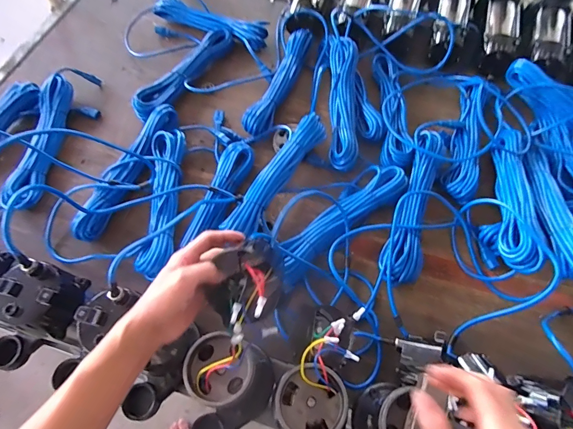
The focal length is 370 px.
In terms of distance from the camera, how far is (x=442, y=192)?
78.5 centimetres

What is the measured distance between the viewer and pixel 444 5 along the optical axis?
1.008m

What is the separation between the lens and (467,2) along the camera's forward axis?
101.2cm

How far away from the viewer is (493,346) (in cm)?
65.6

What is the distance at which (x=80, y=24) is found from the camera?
1.118 m

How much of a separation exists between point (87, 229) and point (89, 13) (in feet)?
2.571

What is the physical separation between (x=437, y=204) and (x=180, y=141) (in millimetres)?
604

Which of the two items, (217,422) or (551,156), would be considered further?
(551,156)

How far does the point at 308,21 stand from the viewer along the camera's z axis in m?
1.013

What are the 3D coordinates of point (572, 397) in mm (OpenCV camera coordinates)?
(435, 279, 554)

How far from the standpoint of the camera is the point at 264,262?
1.617 ft

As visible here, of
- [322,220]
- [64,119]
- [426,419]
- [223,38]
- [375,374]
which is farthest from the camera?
[223,38]

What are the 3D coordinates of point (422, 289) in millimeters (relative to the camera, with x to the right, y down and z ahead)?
(275, 152, 741)

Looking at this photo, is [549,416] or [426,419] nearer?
[426,419]

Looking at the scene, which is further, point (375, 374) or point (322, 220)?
point (322, 220)

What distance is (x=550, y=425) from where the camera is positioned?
50.3cm

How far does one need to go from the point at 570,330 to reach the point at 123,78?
116.9 centimetres

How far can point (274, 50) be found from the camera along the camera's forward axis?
1031 mm

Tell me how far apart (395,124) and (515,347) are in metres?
0.519

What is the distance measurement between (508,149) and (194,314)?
0.740 metres

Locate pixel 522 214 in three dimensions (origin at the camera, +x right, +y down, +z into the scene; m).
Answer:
(0.443, 0.001, 0.687)

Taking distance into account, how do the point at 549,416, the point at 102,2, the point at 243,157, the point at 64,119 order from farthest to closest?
the point at 102,2 > the point at 64,119 > the point at 243,157 > the point at 549,416

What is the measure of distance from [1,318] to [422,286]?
2.266 feet
